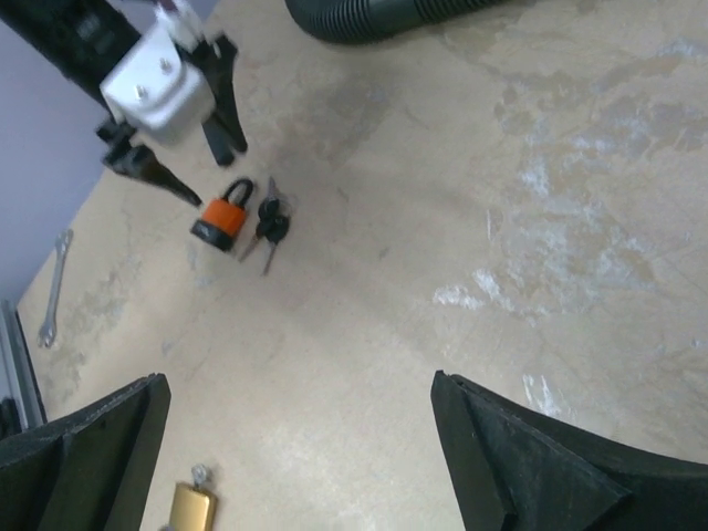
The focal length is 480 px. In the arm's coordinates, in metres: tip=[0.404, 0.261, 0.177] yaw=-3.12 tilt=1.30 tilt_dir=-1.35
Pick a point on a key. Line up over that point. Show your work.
Key: at (277, 231)
Where the gripper would land: (471, 450)
Error right in the picture ≈ -0.130 m
Error up in the picture ≈ 0.188 m
Picture right, in the arm's axes = (cos(yaw), sin(yaw)) = (cos(-3.12), sin(-3.12)) = (-1.000, -0.022)
Picture up, in the arm's axes = (-sin(yaw), cos(yaw)) = (0.022, -1.000)
Move = error right * picture right + error up * picture up = -0.130 * (-1.000, -0.022) + 0.188 * (0.022, -1.000) = (0.134, -0.185) m
Target = tip + move = (0.404, 0.261) + (0.134, -0.185) = (0.538, 0.076) m
Length of the move = sqrt(0.134^2 + (-0.185)^2) = 0.228 m
Lined up already (within 0.02 m)? 0.228 >= 0.02, so no
